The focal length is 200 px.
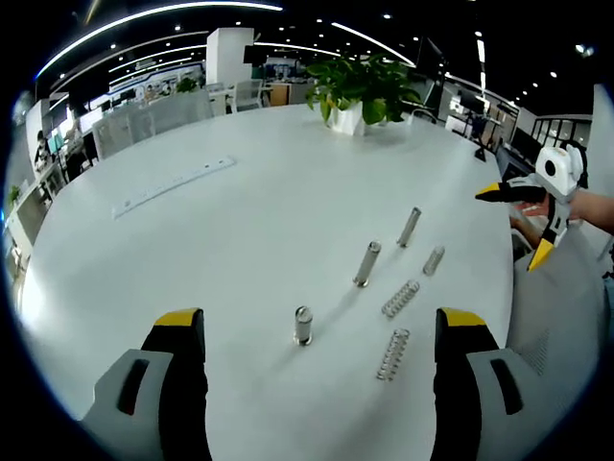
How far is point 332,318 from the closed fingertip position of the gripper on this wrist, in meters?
0.070

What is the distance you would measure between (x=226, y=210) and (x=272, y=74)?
6.107m

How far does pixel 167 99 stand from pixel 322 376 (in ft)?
3.697

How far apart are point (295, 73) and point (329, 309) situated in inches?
255.90

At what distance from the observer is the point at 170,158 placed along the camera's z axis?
431 millimetres

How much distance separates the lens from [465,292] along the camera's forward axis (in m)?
0.199

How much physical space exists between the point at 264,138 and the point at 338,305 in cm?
50.6

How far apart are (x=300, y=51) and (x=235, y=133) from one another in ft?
19.940

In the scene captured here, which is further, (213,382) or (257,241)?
(257,241)

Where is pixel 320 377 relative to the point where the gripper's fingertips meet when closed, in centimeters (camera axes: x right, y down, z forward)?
(0.1, 6.8, 1.7)

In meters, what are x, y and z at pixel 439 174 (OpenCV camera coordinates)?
(0.344, -0.138, 0.471)

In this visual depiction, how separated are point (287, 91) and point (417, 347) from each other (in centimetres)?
459.8

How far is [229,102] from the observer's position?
237.8 cm

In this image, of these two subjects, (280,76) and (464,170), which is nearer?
(464,170)

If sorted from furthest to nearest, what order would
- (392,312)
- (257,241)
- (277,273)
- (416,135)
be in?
(416,135), (257,241), (277,273), (392,312)

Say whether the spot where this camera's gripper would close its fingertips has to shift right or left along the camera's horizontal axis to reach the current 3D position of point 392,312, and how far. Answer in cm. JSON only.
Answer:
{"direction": "right", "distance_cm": 7.4}

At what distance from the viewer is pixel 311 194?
330mm

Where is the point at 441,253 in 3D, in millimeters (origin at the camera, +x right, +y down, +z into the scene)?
(173, 39, 237)

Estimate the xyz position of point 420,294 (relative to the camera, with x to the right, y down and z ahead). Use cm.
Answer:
(12.1, 8.0, 20.0)

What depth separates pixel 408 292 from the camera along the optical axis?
7.64 inches

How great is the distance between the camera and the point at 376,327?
17.1 cm

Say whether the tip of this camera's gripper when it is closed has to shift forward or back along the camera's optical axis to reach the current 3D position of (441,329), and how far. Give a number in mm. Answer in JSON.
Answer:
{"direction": "back", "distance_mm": 41}

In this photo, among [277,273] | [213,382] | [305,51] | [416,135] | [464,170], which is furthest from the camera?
[305,51]

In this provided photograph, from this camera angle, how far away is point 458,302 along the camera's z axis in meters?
0.189

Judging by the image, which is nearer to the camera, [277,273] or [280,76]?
[277,273]

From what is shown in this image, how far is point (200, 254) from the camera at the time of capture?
21.7cm

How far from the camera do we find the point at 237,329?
0.158 metres
